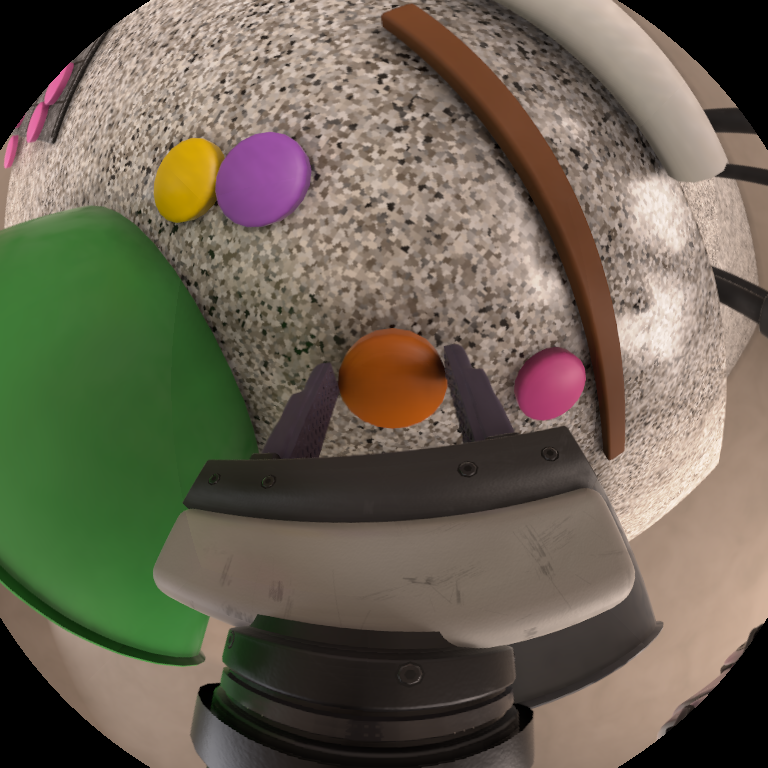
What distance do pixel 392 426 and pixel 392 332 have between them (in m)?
0.06

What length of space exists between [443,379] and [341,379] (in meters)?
0.06

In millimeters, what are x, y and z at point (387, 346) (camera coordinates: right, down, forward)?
(2, -20, 140)

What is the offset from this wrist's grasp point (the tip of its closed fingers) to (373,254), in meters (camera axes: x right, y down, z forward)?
(-0.009, -0.073, 0.004)

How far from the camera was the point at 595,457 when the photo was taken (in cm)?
24.9

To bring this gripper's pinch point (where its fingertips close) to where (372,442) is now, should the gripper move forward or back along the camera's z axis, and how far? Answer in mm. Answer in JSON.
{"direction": "forward", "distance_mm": 90}

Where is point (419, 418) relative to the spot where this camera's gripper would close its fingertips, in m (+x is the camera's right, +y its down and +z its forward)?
(0.019, 0.030, 0.013)

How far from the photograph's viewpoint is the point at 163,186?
10.9 centimetres

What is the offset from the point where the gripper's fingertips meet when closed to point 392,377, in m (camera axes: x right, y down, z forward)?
(0.002, 0.005, -0.002)

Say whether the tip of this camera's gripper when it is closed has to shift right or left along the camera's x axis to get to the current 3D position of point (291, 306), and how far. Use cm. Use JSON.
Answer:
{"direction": "left", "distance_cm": 6.8}

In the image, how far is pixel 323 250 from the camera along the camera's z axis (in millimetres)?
156

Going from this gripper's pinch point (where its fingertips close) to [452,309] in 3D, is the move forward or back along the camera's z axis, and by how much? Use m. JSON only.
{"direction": "forward", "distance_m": 0.021}

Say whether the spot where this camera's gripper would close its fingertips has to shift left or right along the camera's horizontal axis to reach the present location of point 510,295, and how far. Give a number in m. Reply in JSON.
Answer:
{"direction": "right", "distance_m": 0.083}

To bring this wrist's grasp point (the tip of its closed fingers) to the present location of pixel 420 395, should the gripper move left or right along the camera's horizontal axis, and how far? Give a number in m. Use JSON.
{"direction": "right", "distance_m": 0.018}

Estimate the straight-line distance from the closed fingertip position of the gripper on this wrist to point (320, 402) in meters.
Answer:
0.05

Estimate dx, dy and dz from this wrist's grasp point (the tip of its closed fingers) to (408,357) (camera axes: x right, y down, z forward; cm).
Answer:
(1.0, -0.6, -0.9)

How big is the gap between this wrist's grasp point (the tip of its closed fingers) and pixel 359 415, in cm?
3.6

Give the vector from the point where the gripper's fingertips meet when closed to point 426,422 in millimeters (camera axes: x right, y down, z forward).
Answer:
(33, 41, 74)

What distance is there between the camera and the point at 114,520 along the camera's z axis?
0.245 ft

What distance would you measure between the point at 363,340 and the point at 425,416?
6.0cm
